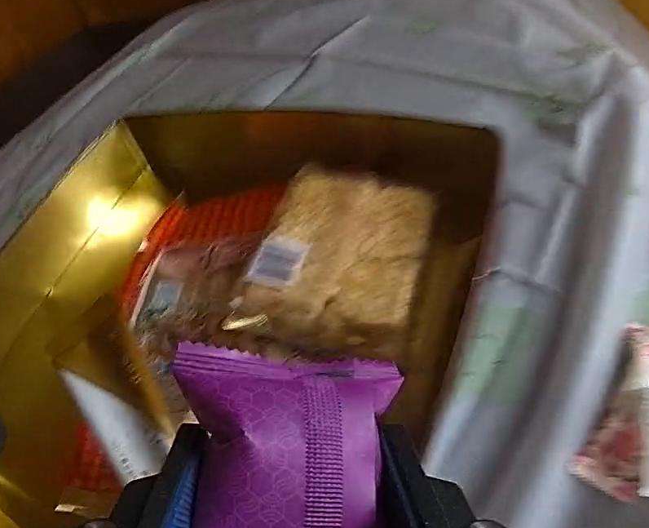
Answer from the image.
The purple packet at (293, 468) is how far from the camera? Measure in millimetres. No need to be exact. Answer: ~95 millimetres
The point at (100, 476) is how far from the camera? Measure in millimetres. No need to be exact. Answer: ~199 millimetres
The bench at (586, 158) is how far from the camera? Measure in millimetres. No need to be exact. Answer: ~275 millimetres
The point at (407, 109) is how far from the camera? Measure in millimetres. No need to be exact. Answer: ~350 millimetres
The point at (359, 38) is how far from the camera? Measure in millimetres. No need to be exact. Answer: ~437 millimetres
The point at (178, 60) is how far from the camera? Measure in millimetres. No need to be exact. Answer: ~506 millimetres
Tell me how far into the scene the point at (201, 10) sits, measured from the camera. Measure in millimetres. No need to be exact. Answer: ~598 millimetres
Between the point at (274, 52) and the point at (575, 151), which is further from where the shot was taken? Answer: the point at (274, 52)
